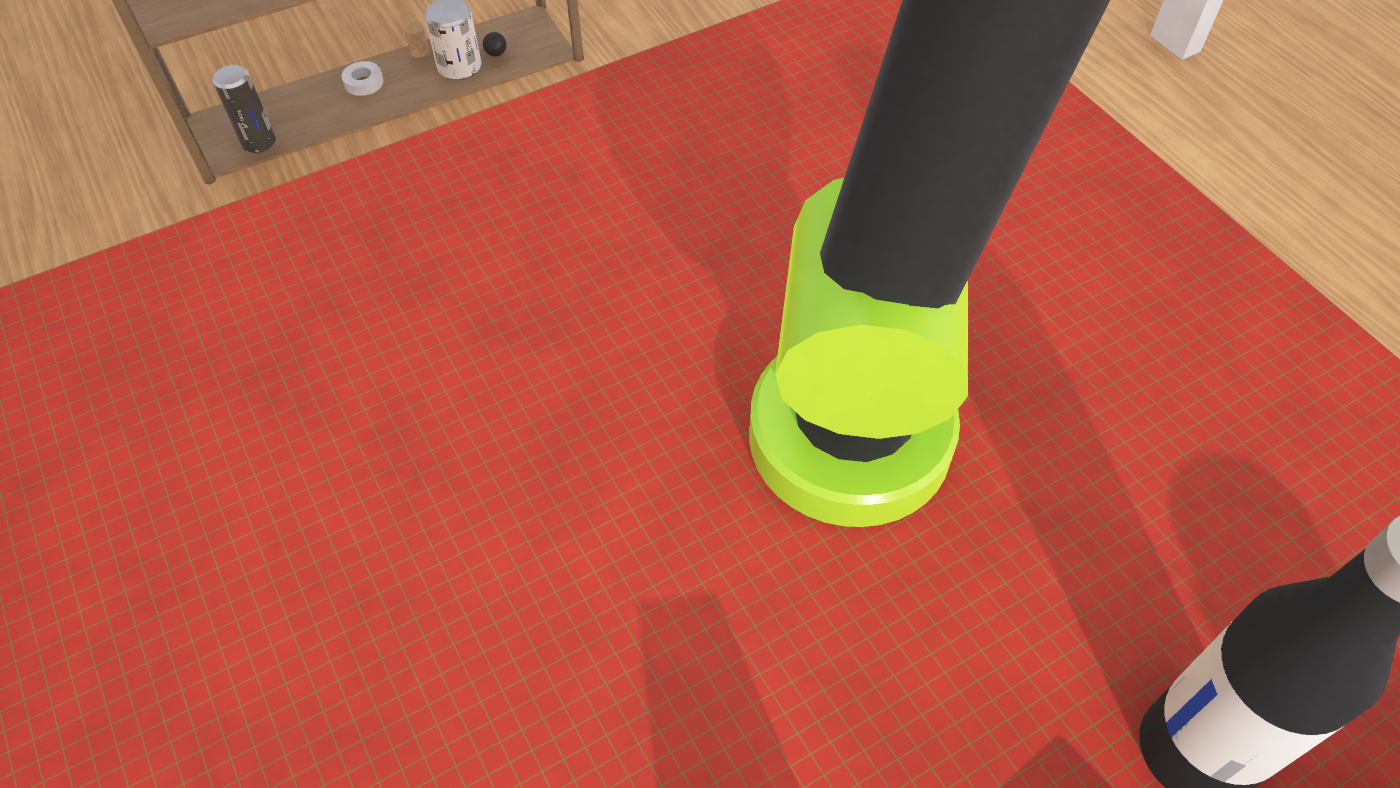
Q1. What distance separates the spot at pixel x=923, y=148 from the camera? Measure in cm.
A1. The distance between the lens and the spot at pixel x=923, y=148 is 45.3 cm.

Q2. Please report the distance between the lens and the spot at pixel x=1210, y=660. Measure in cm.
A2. The camera sees the spot at pixel x=1210, y=660 at a depth of 50.6 cm.

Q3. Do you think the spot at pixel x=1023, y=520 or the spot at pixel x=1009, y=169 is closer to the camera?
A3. Between the spot at pixel x=1023, y=520 and the spot at pixel x=1009, y=169, the one that comes first in depth is the spot at pixel x=1009, y=169.

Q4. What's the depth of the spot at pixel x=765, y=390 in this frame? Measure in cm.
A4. As far as I can tell, the spot at pixel x=765, y=390 is 67.8 cm from the camera.

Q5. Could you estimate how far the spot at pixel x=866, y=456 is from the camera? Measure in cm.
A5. The distance between the lens and the spot at pixel x=866, y=456 is 64.3 cm.

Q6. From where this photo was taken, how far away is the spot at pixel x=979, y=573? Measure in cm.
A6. The depth of the spot at pixel x=979, y=573 is 64.4 cm.

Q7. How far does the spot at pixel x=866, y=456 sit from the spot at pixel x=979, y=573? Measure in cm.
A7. Measured point to point, the spot at pixel x=979, y=573 and the spot at pixel x=866, y=456 are 9.6 cm apart.

